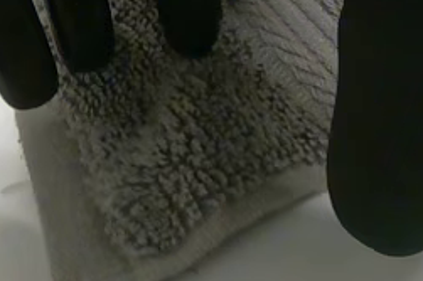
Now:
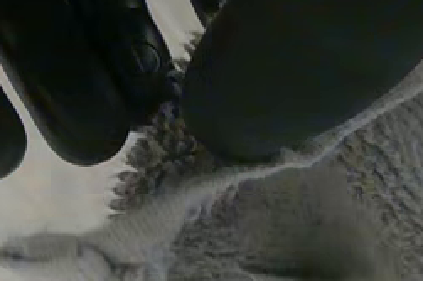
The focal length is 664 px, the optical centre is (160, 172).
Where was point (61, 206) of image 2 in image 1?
out of view
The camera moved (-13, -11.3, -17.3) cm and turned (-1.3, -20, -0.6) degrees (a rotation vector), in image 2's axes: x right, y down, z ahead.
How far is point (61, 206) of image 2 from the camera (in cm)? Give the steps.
Same point in image 1: out of view, so can't triangulate
Depth by eye ≈ 73.5 cm
